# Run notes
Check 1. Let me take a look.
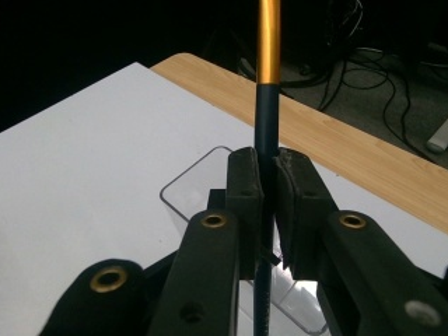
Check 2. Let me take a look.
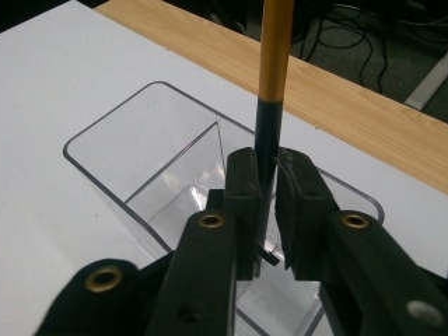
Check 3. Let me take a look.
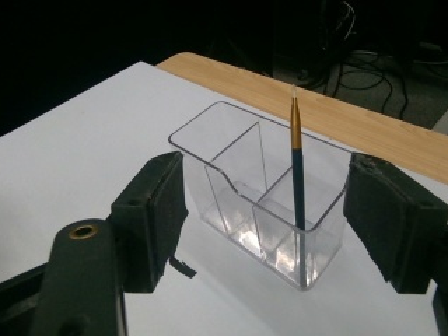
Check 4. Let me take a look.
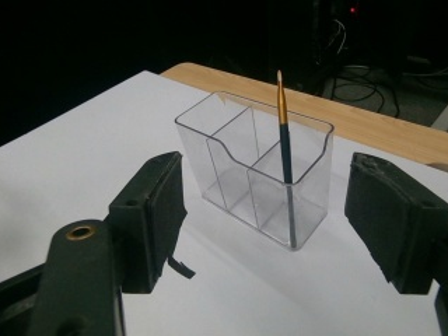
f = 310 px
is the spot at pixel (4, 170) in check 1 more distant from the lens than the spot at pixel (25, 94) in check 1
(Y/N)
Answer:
N
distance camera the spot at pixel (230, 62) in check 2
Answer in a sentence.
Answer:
The z-distance from the camera to the spot at pixel (230, 62) in check 2 is 36.7 centimetres.
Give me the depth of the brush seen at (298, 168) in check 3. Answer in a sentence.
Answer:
The brush seen at (298, 168) in check 3 sits 21.3 centimetres from the camera.
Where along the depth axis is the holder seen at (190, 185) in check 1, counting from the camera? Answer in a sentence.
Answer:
Measured from the camera, the holder seen at (190, 185) in check 1 is 22.2 centimetres away.
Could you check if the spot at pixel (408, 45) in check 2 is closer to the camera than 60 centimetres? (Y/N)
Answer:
N
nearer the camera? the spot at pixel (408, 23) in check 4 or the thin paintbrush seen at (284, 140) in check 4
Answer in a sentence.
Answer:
Between the spot at pixel (408, 23) in check 4 and the thin paintbrush seen at (284, 140) in check 4, the lens is nearest to the thin paintbrush seen at (284, 140) in check 4.
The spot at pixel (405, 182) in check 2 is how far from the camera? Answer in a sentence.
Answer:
The distance between the lens and the spot at pixel (405, 182) in check 2 is 22.6 centimetres.
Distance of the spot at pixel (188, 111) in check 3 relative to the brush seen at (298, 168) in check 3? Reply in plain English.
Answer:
Straight-line distance, the brush seen at (298, 168) in check 3 to the spot at pixel (188, 111) in check 3: 26.5 centimetres.
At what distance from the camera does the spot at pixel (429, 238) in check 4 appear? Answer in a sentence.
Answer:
The scene depth at the spot at pixel (429, 238) in check 4 is 6.9 centimetres.
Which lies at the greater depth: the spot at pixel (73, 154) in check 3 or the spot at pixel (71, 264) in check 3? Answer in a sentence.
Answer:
Given the spot at pixel (73, 154) in check 3 and the spot at pixel (71, 264) in check 3, the farther one from the lens is the spot at pixel (73, 154) in check 3.
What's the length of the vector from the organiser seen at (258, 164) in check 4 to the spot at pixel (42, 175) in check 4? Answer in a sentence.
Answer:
The segment joining the organiser seen at (258, 164) in check 4 and the spot at pixel (42, 175) in check 4 has a length of 33.2 centimetres.
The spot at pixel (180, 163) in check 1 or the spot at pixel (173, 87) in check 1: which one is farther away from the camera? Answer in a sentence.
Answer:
Between the spot at pixel (173, 87) in check 1 and the spot at pixel (180, 163) in check 1, the one that lies farther from the camera is the spot at pixel (173, 87) in check 1.
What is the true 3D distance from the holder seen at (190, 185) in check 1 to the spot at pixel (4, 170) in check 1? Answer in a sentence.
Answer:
The estimated distance from the spot at pixel (4, 170) in check 1 to the holder seen at (190, 185) in check 1 is 30.8 centimetres.
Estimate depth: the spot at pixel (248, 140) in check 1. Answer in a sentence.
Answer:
The spot at pixel (248, 140) in check 1 has a depth from the camera of 37.7 centimetres.
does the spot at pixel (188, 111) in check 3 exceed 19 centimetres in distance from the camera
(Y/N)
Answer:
Y
